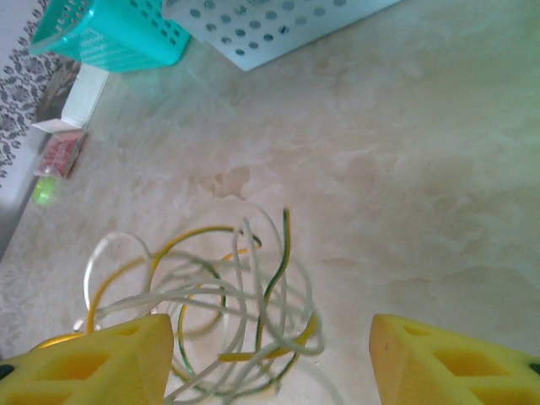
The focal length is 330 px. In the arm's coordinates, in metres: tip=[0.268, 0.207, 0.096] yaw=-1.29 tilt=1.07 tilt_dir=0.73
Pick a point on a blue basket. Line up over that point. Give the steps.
Blue basket: pixel (115, 35)
Going straight down, the gripper lands at: (384, 345)
Error right in the image ≈ -0.192 m
Error up in the image ≈ 0.284 m
Image right, in the arm's axes = (cos(yaw), sin(yaw)) = (cos(-1.29), sin(-1.29)) = (0.277, -0.961)
Image up, in the arm's axes = (-sin(yaw), cos(yaw)) = (0.961, 0.277)
Move = error right * image right + error up * image up = -0.192 * (0.277, -0.961) + 0.284 * (0.961, 0.277) = (0.220, 0.263) m
Target = tip + move = (0.268, 0.207) + (0.220, 0.263) = (0.488, 0.470) m
Distance to move = sqrt(0.220^2 + 0.263^2) = 0.343 m
Lined up already (within 0.02 m)? 0.343 >= 0.02, so no
